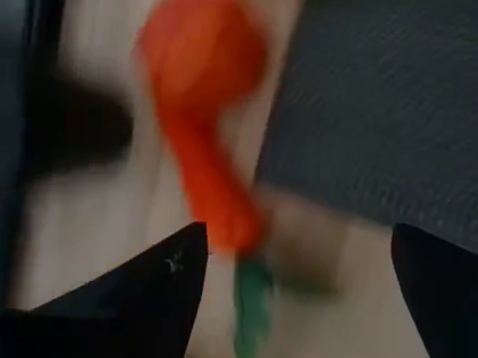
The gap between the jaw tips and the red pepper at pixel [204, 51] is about 12.7 cm.
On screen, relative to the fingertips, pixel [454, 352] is lower.
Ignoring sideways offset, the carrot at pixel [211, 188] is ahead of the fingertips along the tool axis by 11.4 cm.
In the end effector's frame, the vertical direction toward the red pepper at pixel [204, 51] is up.
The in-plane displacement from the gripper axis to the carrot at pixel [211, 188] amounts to 4.8 cm to the left and 2.7 cm down.
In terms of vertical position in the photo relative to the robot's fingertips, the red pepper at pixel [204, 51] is further up.
